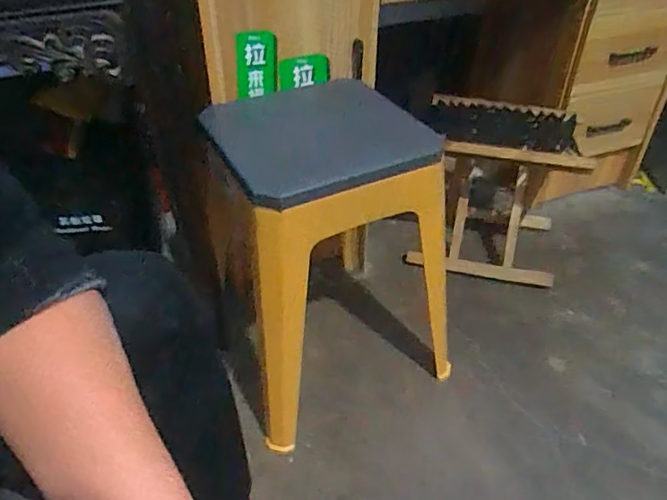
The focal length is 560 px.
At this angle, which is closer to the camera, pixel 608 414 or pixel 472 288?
pixel 608 414

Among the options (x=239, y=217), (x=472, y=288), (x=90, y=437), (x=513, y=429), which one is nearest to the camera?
(x=90, y=437)

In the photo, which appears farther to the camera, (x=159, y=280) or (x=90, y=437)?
(x=159, y=280)

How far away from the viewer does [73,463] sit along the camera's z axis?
31.6 centimetres

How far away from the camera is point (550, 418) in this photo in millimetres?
969

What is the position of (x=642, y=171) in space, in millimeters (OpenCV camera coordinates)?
(851, -216, 1545)

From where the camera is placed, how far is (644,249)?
1334 mm

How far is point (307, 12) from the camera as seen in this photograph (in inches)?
42.48

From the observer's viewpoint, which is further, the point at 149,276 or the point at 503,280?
the point at 503,280

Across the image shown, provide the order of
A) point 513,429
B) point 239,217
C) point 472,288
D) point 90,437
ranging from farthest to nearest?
point 472,288, point 513,429, point 239,217, point 90,437

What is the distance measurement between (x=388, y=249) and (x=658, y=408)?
0.649 meters

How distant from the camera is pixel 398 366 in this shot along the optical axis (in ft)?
3.498

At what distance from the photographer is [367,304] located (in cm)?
119.5

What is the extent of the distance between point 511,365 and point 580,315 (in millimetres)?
219

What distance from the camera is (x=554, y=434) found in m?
0.944

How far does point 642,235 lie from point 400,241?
0.592 metres

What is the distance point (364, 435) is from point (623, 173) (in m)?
1.064

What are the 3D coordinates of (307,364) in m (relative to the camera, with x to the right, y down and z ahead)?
(-0.050, 0.215, 1.056)

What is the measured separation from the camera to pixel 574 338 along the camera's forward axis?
111.9cm

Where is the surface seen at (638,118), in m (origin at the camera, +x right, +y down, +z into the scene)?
(0.726, -0.312, 1.334)

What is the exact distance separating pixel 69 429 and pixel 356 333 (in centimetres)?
82.9

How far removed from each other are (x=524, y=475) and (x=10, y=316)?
80.4 centimetres

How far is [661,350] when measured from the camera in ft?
3.599
